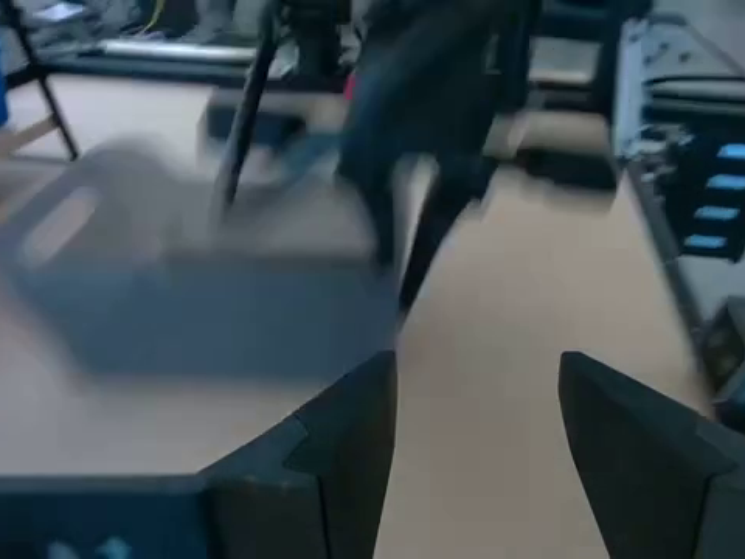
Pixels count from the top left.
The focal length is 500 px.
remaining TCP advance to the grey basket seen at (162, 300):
22.1 centimetres
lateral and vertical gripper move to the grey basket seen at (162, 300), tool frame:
Left 19.7 centimetres, down 7.2 centimetres
